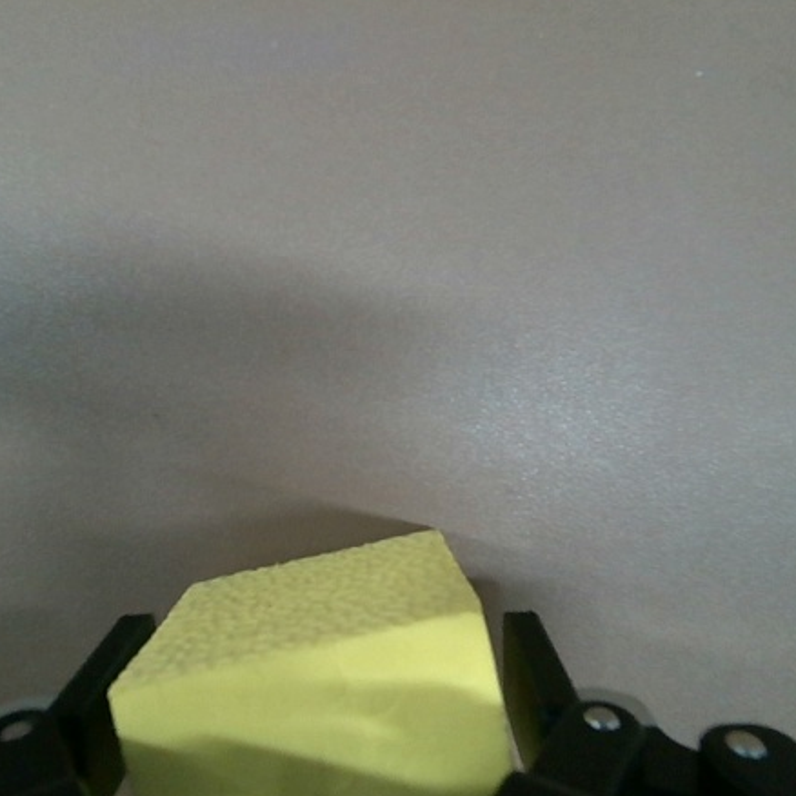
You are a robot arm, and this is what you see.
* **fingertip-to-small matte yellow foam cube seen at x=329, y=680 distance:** 5.9 centimeters
